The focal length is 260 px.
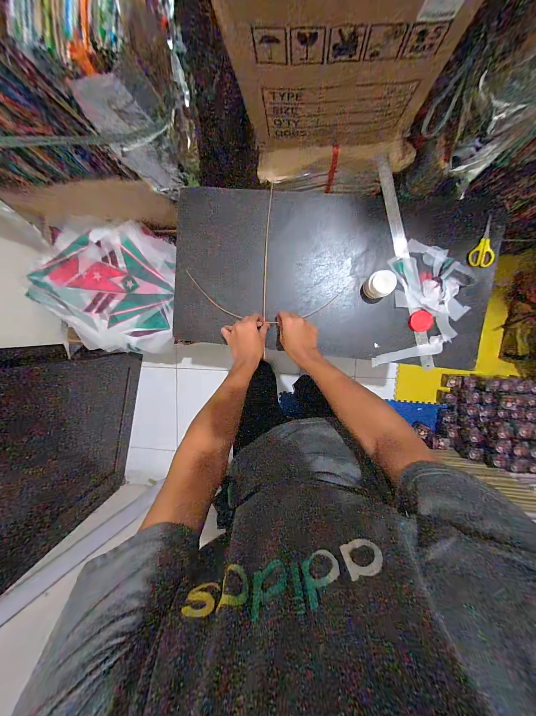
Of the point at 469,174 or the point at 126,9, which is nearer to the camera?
the point at 126,9

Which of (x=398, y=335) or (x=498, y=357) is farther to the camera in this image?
(x=498, y=357)

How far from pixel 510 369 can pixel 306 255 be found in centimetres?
122.0

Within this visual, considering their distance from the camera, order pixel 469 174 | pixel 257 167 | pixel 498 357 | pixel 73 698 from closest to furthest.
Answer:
pixel 73 698 → pixel 469 174 → pixel 257 167 → pixel 498 357

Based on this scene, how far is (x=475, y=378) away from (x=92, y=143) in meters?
1.589

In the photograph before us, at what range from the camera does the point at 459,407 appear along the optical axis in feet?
4.030

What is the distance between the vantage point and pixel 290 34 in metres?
0.428

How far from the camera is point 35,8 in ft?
1.178

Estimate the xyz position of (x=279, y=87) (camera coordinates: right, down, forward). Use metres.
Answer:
(0.024, -0.534, 0.523)

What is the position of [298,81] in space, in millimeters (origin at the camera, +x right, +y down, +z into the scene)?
(57, -523, 500)

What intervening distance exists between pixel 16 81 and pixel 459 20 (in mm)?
687

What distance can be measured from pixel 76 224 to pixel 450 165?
113.5 centimetres

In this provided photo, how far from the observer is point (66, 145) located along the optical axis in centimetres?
57.1

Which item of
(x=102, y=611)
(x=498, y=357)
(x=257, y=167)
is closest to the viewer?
(x=102, y=611)

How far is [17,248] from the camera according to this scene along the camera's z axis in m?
0.930

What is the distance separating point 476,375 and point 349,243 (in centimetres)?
102.4

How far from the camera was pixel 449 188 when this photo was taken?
64.8 cm

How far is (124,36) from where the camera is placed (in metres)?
0.389

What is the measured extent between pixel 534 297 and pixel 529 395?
0.416m

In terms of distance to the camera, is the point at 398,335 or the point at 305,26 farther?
the point at 398,335

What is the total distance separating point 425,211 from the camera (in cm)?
72.0

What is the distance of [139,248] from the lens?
94.9 centimetres

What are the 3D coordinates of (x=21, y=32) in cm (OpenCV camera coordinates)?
(-33.5, -44.2, 35.9)
